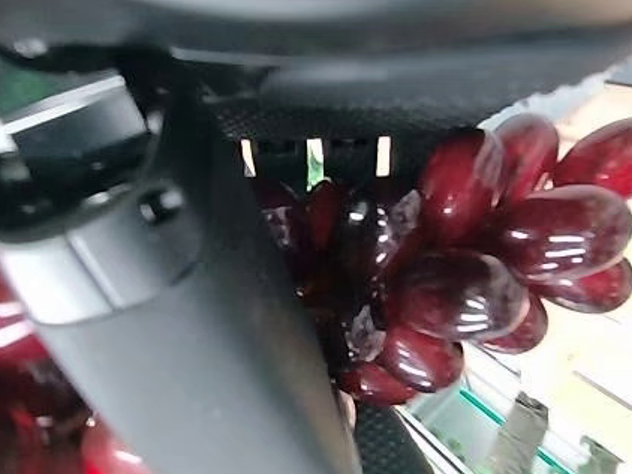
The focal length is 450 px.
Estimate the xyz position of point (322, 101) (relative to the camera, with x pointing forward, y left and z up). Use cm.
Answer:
(7.0, -0.1, 2.0)

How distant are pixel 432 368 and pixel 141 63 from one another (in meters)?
0.077

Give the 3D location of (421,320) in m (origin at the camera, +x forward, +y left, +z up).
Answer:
(0.089, -0.021, -0.017)

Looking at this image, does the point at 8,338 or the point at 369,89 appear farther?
the point at 8,338

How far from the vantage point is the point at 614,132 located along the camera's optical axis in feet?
0.367

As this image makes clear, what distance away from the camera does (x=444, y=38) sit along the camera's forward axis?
0.055 meters

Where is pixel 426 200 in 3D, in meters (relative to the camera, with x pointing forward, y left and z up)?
(0.097, -0.023, 0.008)

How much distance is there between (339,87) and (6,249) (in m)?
0.046

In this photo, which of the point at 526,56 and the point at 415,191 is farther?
the point at 415,191

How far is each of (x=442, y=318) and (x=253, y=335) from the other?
0.042 metres

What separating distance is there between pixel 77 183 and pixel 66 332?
0.018 metres

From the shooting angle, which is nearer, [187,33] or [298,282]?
[187,33]

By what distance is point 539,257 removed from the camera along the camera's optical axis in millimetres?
92

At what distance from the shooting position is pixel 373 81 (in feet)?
0.209

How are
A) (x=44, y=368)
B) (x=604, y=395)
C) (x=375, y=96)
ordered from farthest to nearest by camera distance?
(x=604, y=395) > (x=44, y=368) > (x=375, y=96)

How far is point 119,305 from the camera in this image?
5.0 cm

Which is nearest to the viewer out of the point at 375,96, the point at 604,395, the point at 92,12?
the point at 92,12

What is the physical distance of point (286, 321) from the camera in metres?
0.067

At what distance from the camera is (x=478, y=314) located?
8.4 cm

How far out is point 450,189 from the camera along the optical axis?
0.095 metres

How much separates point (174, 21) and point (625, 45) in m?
0.052

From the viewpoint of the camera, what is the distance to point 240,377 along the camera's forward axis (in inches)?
2.36
